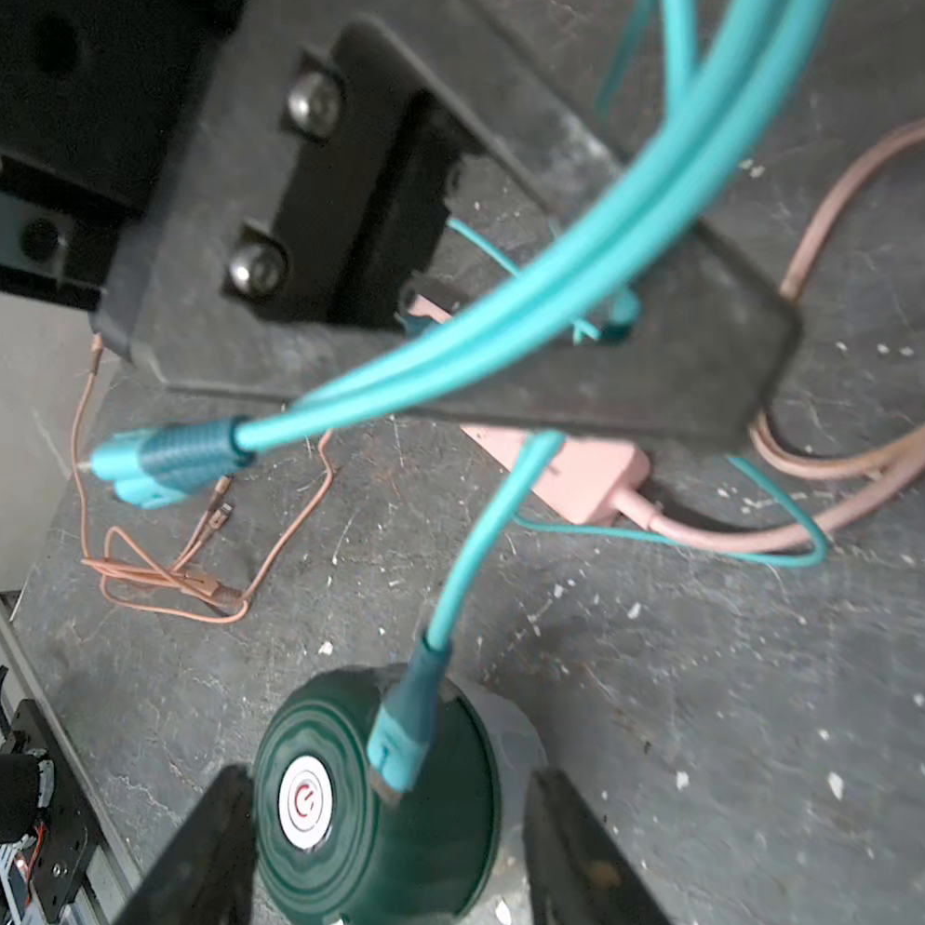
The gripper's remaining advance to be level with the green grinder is 2.2 in.
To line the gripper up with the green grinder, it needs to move 0.3 in left.
